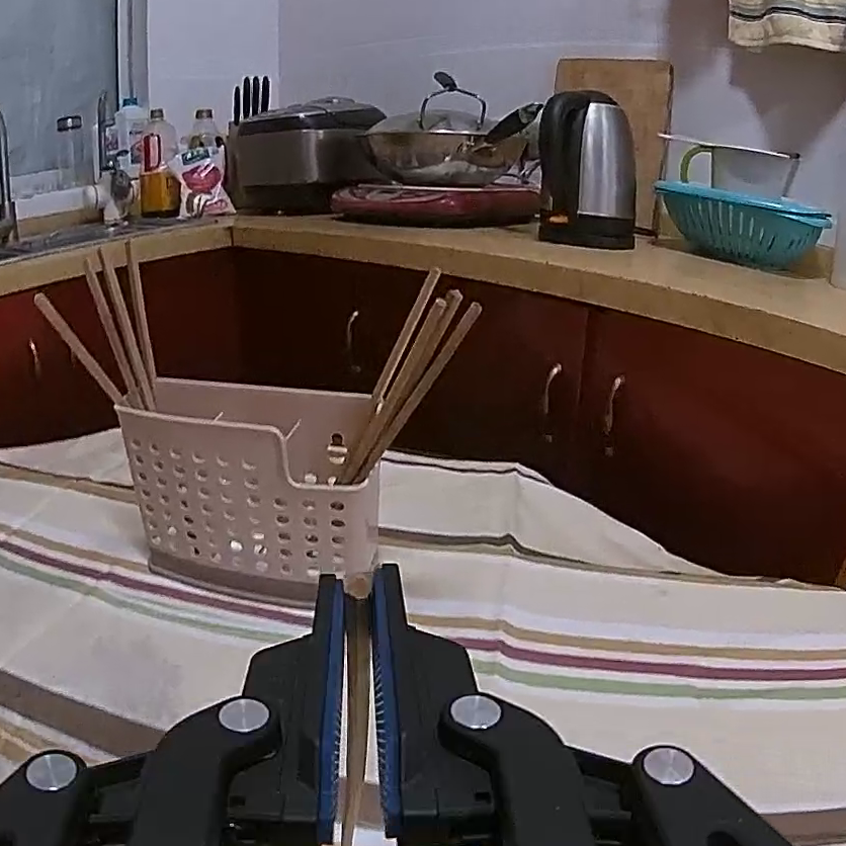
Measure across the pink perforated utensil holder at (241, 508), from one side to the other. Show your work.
Real size ≈ 15.2 cm
Edge pixels: (237, 590), (255, 387)
Apparent size = √((255 − 237)² + (590 − 387)²) = 204 px
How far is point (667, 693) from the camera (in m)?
0.347
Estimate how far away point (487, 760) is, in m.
0.067
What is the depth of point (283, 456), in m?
0.388
